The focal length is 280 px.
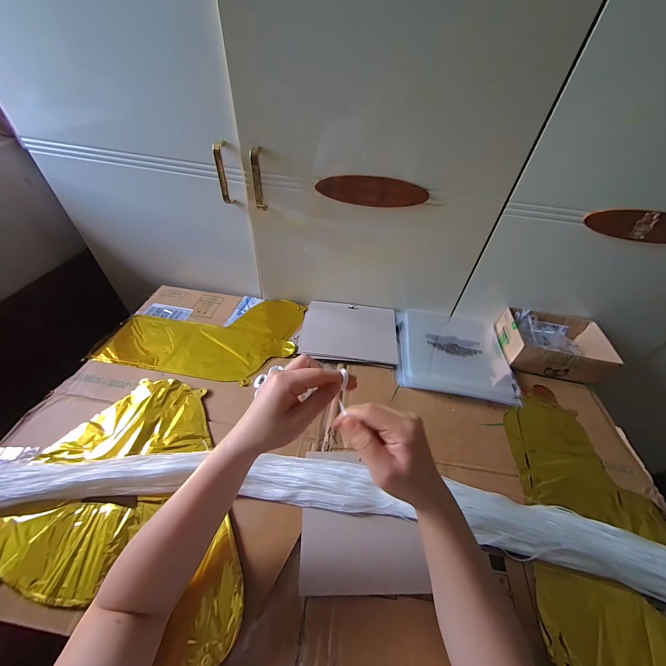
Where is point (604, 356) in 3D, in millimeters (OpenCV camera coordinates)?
(541, 48, 562)

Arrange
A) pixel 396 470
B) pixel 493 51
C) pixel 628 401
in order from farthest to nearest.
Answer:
1. pixel 628 401
2. pixel 493 51
3. pixel 396 470

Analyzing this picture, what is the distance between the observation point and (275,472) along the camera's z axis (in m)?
0.404

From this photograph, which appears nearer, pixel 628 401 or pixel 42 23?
pixel 42 23

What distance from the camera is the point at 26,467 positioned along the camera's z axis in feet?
1.253

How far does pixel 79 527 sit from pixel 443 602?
437mm

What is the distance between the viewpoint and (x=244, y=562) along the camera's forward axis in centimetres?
34.5

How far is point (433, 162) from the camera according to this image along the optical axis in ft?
2.082

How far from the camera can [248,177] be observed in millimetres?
501

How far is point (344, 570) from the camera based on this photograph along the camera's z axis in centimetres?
35.5

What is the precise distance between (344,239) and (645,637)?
0.763 metres

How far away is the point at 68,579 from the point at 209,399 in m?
0.255

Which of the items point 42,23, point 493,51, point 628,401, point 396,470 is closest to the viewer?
point 396,470

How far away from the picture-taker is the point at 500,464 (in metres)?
0.448

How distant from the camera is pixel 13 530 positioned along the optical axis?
0.350m

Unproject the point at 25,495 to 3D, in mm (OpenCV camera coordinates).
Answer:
(-391, 207, 358)

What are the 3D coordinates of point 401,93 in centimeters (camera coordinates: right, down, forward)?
(14.4, -50.3, 59.2)

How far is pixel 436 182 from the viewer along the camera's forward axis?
649 mm

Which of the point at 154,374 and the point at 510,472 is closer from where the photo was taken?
the point at 510,472

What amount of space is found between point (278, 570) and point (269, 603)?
0.101ft

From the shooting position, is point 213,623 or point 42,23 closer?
point 213,623

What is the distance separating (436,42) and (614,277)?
23.56 inches

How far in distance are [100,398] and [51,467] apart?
4.75 inches
